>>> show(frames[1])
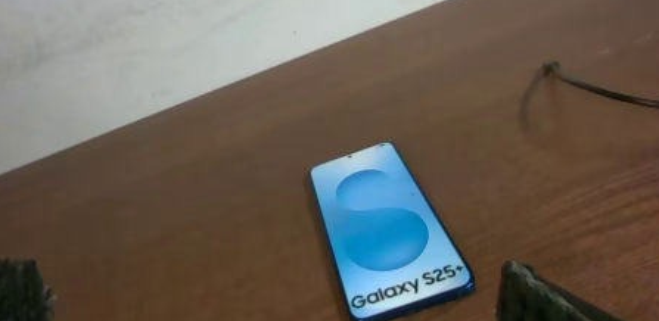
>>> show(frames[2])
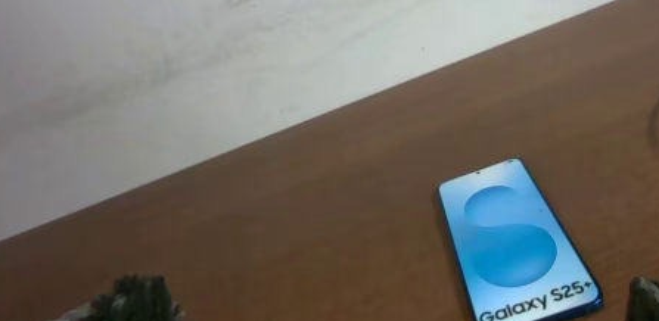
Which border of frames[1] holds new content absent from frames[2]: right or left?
Right
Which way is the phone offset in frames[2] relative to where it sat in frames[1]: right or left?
Right
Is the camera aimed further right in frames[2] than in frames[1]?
No
